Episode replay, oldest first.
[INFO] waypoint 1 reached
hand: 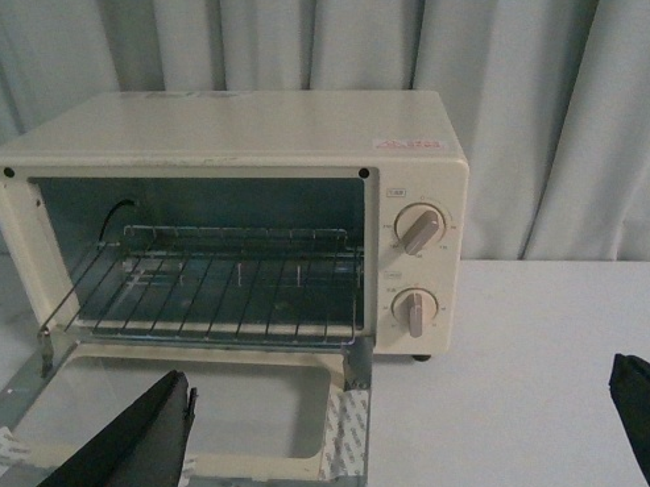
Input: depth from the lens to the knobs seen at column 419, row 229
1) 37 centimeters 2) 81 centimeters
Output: 1) 37 centimeters
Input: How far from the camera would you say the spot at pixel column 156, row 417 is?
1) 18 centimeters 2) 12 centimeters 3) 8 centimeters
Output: 3) 8 centimeters
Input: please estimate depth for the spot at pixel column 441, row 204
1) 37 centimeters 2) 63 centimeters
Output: 1) 37 centimeters
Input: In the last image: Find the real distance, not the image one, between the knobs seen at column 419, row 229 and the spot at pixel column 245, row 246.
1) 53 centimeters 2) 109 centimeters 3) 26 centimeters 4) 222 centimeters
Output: 3) 26 centimeters
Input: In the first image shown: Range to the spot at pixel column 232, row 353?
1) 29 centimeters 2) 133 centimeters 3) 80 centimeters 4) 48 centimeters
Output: 4) 48 centimeters
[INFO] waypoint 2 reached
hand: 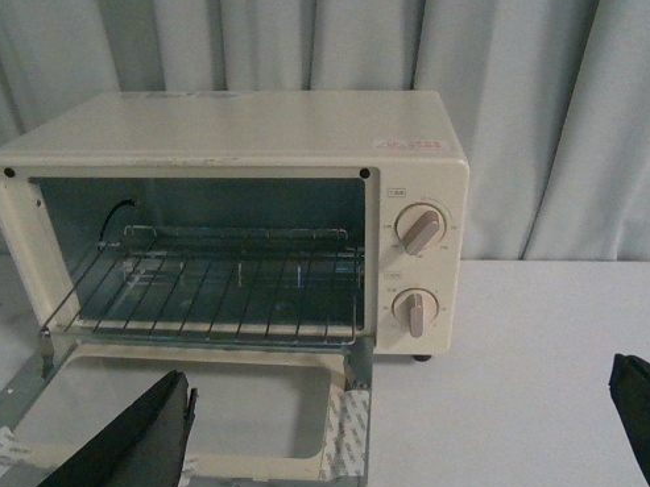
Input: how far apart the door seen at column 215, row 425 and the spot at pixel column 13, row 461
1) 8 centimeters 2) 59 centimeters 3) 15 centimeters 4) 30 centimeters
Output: 3) 15 centimeters
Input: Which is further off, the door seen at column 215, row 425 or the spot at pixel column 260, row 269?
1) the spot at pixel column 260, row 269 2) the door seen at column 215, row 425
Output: 1) the spot at pixel column 260, row 269
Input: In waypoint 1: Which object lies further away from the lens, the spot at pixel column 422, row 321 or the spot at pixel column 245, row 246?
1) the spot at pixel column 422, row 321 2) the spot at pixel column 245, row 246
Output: 2) the spot at pixel column 245, row 246
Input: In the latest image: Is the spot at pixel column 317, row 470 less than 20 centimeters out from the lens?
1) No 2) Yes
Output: 1) No
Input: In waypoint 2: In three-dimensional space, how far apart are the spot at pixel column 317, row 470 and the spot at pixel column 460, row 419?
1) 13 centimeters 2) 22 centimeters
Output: 1) 13 centimeters
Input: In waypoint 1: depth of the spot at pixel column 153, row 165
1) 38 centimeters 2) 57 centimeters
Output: 1) 38 centimeters
